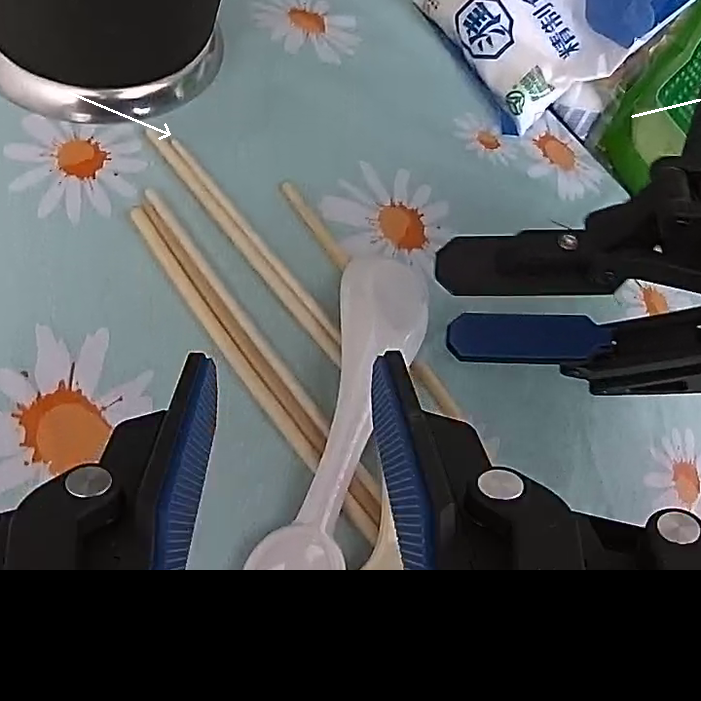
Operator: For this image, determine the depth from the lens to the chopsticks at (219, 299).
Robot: Around 201 mm.
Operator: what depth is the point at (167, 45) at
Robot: Maybe 215 mm.
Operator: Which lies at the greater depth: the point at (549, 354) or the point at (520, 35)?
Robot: The point at (520, 35) is further.
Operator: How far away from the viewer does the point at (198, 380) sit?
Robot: The depth is 110 mm.
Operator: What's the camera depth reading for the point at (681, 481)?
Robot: Its depth is about 246 mm.
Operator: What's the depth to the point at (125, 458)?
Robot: Maybe 86 mm.
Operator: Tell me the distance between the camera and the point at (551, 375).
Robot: Estimated at 246 mm.
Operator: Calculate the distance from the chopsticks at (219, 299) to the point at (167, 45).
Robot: 103 mm
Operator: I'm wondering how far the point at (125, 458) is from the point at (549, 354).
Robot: Roughly 164 mm in a straight line.
